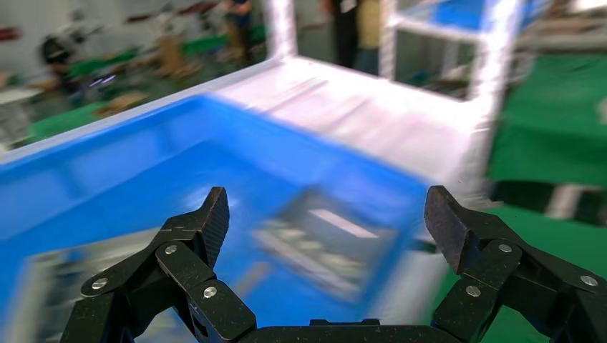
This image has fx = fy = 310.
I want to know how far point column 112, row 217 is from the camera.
approximately 418 millimetres
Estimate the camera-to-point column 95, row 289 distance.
approximately 91 millimetres
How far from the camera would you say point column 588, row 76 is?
approximately 1256 millimetres
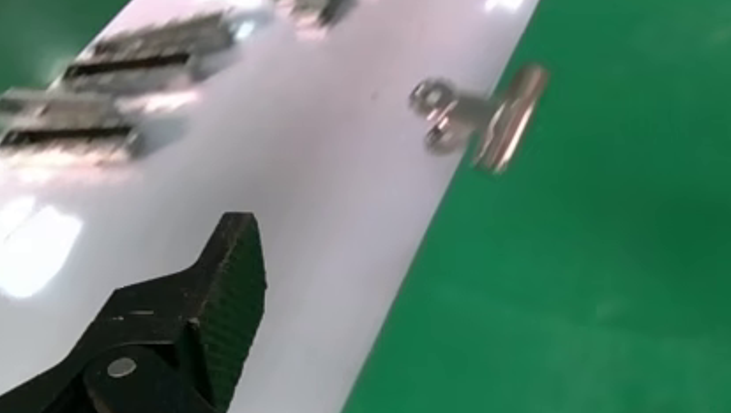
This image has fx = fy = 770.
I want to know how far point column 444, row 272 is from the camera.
approximately 327 millimetres
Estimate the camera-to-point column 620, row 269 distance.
approximately 303 millimetres
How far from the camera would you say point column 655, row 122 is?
approximately 345 millimetres
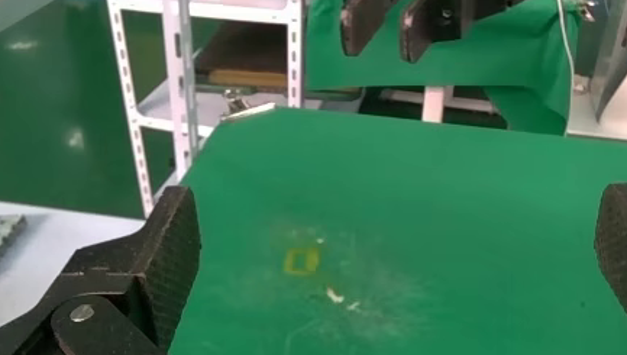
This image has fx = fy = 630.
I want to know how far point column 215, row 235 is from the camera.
approximately 578 millimetres
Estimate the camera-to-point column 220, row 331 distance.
approximately 492 millimetres
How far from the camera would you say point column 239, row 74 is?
approximately 1492 millimetres
